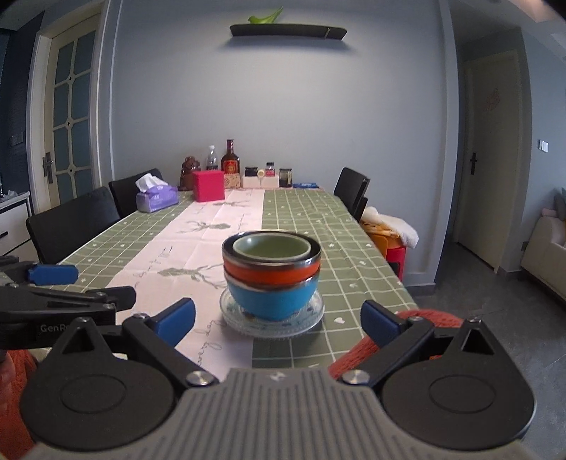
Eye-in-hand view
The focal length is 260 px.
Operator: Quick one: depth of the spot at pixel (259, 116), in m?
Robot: 1.303
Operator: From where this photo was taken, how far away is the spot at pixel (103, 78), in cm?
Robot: 114.9
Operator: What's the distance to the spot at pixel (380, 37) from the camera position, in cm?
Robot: 112.1
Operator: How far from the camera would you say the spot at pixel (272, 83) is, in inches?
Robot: 48.8
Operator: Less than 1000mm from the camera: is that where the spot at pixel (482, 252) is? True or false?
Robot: False
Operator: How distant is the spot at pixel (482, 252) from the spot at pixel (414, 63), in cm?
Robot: 199.0
